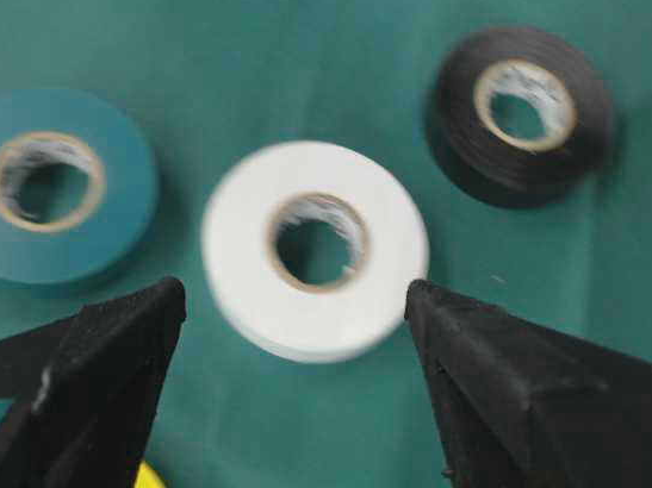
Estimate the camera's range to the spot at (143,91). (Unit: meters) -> Approximately 0.299 m.
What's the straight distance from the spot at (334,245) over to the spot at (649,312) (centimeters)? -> Approximately 12.1 cm.
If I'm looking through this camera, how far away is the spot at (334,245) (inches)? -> Approximately 11.3 in.
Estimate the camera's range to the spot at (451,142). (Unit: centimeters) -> Approximately 28.8 cm.
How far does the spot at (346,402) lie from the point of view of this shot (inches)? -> Approximately 10.5 in.
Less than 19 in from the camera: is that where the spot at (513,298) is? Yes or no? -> Yes.
